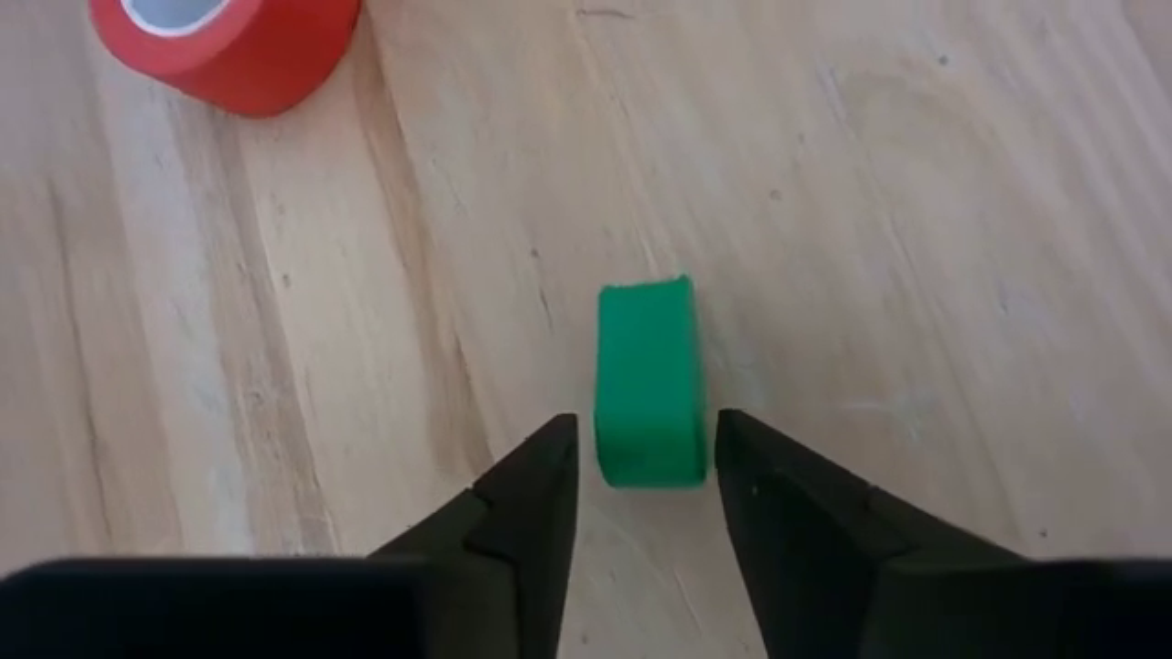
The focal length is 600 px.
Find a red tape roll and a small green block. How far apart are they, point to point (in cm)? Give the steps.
Red tape roll: at (231, 43), depth ≈ 13.1 cm
Small green block: at (652, 383), depth ≈ 10.0 cm
Offset across the image ≈ 11.6 cm
Depth offset = 13.1 − 10.0 = 3.1 cm
Straight-line distance = √(offset across the image² + depth offset²) = √(11.6² + 3.1²) = 12.0 cm
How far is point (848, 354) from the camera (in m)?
0.111
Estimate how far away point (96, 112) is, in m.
0.176
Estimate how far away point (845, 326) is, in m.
0.112
